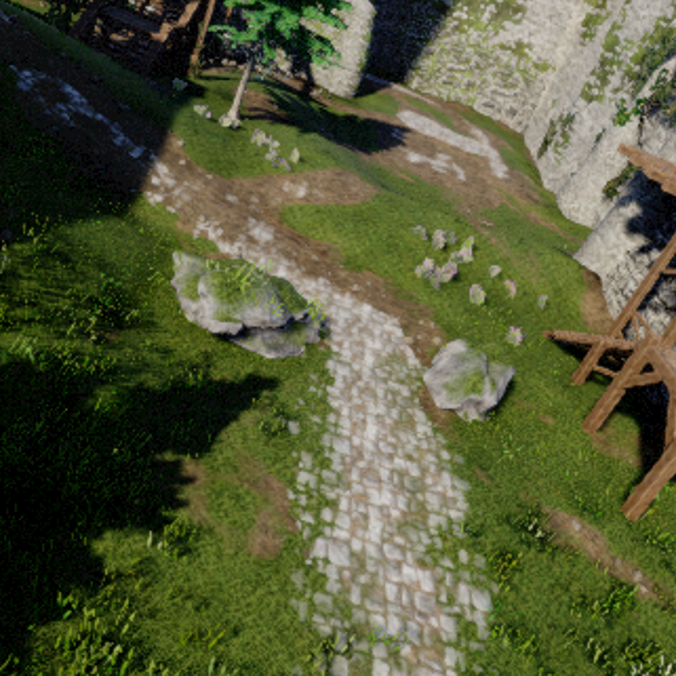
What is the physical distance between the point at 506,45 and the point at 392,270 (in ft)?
109

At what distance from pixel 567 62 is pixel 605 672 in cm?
4425

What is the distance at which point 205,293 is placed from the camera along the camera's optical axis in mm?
15536

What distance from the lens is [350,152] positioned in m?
30.6

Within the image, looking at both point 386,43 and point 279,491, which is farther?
point 386,43

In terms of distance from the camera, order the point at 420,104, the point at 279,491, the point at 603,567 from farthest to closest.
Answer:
the point at 420,104 → the point at 603,567 → the point at 279,491

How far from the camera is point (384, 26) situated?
46.1 meters

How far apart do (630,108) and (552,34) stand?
52.0 ft

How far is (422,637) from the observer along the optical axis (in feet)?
39.0

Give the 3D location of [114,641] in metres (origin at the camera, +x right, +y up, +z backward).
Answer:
(-3.02, -3.99, -9.73)

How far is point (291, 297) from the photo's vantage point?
678 inches

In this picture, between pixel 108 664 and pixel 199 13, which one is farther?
pixel 199 13

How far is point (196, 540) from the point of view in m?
11.5

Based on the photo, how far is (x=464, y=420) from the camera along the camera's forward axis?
17499 mm

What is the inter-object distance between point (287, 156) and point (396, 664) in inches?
762

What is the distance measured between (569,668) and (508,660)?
1261 mm

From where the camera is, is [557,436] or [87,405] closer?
[87,405]

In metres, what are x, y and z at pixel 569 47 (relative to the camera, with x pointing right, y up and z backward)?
(16.92, 21.32, -46.97)

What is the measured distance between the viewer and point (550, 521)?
51.0ft

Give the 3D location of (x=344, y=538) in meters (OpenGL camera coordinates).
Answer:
(0.10, -3.51, -12.86)

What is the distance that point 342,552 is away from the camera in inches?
495

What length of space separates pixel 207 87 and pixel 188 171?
29.3 ft

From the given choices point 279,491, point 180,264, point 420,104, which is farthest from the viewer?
point 420,104
